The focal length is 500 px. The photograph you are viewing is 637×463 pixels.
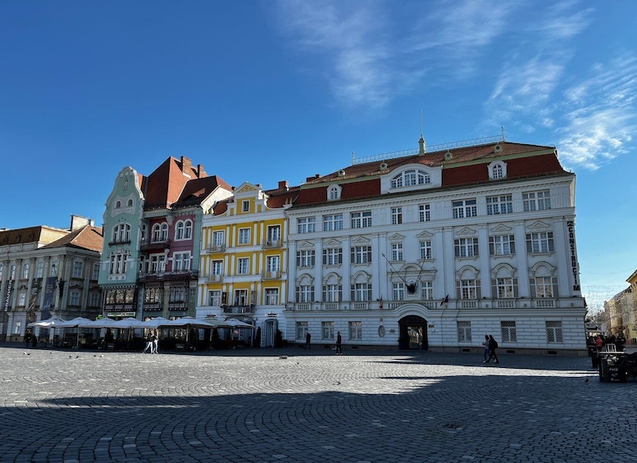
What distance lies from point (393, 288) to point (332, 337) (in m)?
7.32

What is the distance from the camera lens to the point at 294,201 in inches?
2000

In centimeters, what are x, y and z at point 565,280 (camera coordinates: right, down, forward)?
(1868, 372, 3753)

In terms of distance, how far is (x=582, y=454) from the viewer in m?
7.38

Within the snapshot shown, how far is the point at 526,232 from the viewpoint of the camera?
3953cm

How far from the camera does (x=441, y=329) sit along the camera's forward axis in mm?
41062

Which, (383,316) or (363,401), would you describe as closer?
(363,401)

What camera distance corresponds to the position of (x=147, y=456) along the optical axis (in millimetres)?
6883

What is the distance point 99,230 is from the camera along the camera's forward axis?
7112 centimetres

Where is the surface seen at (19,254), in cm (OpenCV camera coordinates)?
(-4056, 311, 6719)

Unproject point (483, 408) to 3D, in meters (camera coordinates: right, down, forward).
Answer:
(3.83, 4.11, 11.51)

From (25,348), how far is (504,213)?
4178cm

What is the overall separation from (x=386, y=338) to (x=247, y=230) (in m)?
18.5

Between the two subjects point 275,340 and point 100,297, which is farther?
point 100,297

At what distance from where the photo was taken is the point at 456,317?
134 ft

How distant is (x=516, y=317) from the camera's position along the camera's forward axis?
38.8 m

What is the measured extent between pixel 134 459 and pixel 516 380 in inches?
587

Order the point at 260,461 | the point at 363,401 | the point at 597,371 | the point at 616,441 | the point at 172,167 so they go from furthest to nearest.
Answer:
the point at 172,167, the point at 597,371, the point at 363,401, the point at 616,441, the point at 260,461

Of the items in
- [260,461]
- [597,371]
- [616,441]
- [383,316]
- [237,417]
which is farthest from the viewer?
[383,316]

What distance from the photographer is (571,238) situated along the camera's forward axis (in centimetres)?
3769

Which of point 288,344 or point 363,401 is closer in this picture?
point 363,401

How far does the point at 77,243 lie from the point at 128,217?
1125 centimetres

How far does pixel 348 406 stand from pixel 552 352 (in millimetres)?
31110
